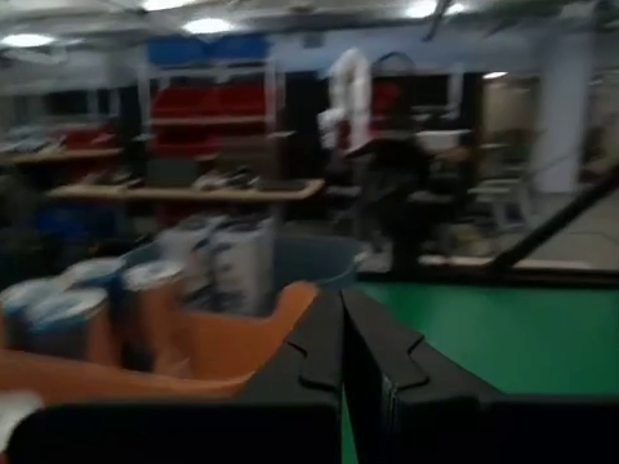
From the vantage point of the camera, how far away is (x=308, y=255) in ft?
1.828

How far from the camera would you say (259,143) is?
3634 mm

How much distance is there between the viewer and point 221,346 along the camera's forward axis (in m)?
0.426

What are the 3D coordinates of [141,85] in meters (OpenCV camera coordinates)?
(-1.689, -1.465, 4.123)

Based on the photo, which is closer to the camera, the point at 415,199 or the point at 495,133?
the point at 415,199

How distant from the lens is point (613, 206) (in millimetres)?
712

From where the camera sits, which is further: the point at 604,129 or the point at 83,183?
the point at 604,129

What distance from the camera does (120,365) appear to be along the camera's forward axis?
362mm

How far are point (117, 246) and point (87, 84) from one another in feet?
8.523

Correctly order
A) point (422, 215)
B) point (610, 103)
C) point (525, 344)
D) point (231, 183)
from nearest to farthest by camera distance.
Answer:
point (525, 344), point (422, 215), point (231, 183), point (610, 103)

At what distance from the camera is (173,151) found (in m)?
3.917

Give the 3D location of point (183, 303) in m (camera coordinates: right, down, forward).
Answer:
(-0.119, 0.068, 0.391)

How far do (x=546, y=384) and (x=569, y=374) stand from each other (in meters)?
0.038

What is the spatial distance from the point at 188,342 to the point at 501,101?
417.5 centimetres

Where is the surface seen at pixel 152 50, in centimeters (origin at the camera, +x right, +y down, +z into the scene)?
(-154.1, -177.7, 404.3)

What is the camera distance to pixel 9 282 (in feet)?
8.775

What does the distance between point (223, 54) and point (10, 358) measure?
13.574ft

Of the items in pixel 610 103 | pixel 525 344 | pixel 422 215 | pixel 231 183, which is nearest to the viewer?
pixel 525 344

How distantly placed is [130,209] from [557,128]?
3.835m

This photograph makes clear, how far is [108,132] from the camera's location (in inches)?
167.35

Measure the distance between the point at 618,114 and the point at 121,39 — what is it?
15.684 feet

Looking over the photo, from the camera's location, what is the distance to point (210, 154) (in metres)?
3.768
